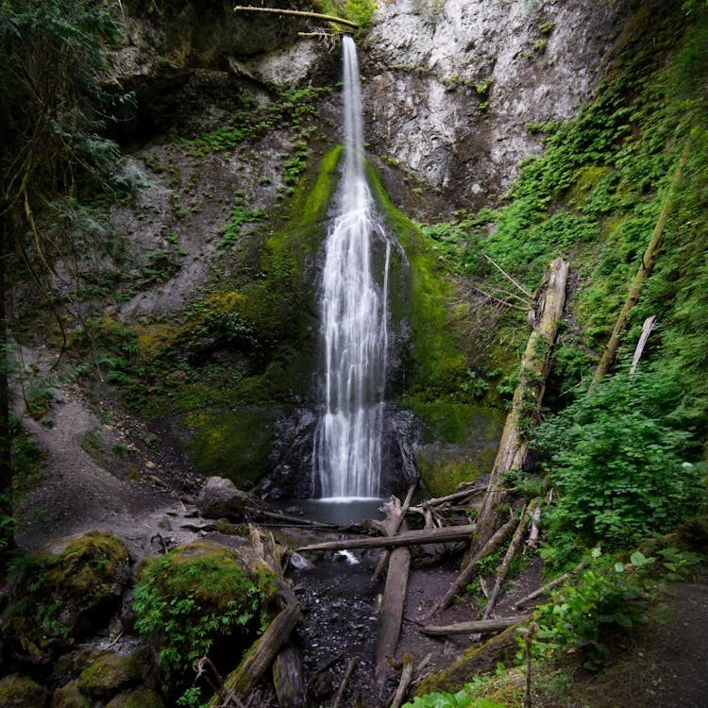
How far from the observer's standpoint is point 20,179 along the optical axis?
459 centimetres

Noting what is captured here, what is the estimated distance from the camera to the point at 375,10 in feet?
55.2

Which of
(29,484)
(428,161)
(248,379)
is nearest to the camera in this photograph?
(29,484)

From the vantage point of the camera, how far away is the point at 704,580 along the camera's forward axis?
2.46m

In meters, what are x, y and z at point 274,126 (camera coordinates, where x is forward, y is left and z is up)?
(15.56, 3.07, 8.74)

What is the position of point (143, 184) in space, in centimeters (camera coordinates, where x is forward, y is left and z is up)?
(529, 276, 222)

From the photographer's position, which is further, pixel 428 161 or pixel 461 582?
pixel 428 161

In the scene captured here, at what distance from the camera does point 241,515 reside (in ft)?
26.4

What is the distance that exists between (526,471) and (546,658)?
4.32 metres

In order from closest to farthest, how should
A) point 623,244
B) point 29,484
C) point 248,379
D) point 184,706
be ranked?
point 184,706 < point 29,484 < point 623,244 < point 248,379

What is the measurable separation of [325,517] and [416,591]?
3.67 m

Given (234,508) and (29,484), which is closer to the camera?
(29,484)

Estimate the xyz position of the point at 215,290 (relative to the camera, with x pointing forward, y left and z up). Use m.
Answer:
(11.80, 4.04, 1.86)

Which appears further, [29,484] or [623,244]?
[623,244]

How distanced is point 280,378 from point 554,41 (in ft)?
46.2

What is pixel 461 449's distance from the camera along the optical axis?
361 inches

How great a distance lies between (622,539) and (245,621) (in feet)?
11.9

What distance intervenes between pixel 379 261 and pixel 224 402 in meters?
5.95

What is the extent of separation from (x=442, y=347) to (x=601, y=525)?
7.43 metres

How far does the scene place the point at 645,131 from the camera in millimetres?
9078

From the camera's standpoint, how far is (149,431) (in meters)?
9.81

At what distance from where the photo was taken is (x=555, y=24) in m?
13.3

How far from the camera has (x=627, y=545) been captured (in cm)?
323
